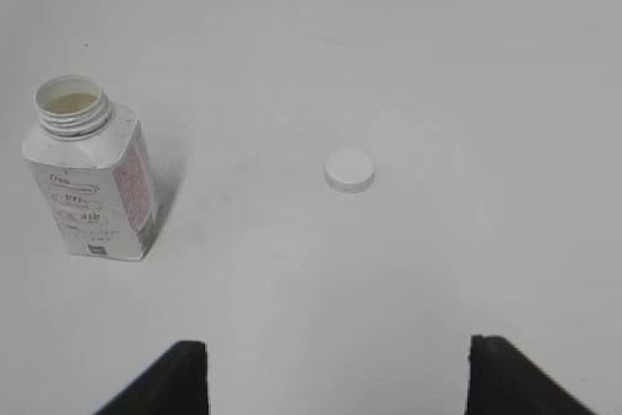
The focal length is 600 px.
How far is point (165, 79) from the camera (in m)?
0.532
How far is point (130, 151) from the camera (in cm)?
36.0
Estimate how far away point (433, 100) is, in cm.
53.1
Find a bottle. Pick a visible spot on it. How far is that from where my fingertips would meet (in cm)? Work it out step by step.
Where the fingertips would meet: at (341, 384), depth ≈ 12.1 cm
Bottle: at (84, 147), depth ≈ 34.0 cm
Ahead = object depth - fingertip depth = 34.0 - 12.1 = 21.9 cm
Right of the fingertips ≈ -14.7 cm
Down from the fingertips ≈ -8.7 cm
Straight-line distance = √(ahead² + right² + down²) = √(21.9² + (-14.7)² + (-8.7)²) = 27.8 cm
